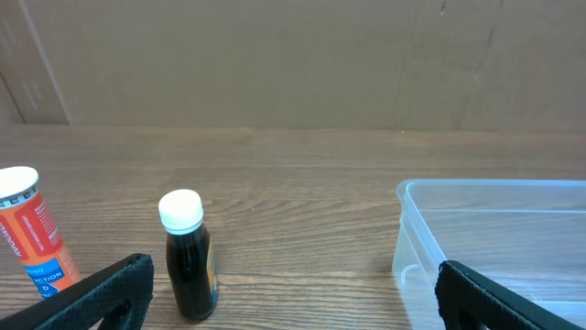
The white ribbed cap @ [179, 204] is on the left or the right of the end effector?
Left.
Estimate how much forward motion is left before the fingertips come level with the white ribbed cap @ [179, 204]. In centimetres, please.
10.9 centimetres.
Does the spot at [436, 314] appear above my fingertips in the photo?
No.
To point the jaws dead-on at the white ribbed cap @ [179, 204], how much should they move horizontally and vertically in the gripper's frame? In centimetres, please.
Left: 8.2 centimetres, then down: 4.7 centimetres.
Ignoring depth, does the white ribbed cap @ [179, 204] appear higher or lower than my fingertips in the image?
Higher.
